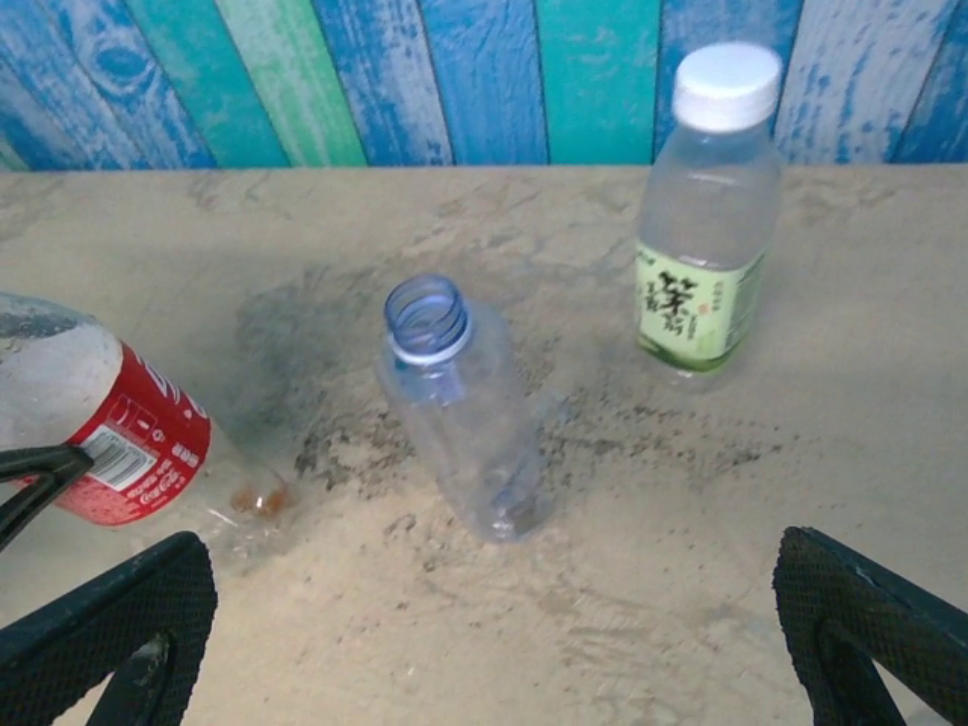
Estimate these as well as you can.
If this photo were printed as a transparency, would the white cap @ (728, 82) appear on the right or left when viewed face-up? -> right
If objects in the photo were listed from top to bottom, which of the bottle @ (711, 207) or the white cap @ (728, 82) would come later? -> the bottle
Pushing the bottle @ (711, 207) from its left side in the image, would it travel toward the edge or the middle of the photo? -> the edge
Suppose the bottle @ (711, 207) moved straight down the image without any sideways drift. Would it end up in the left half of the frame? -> no
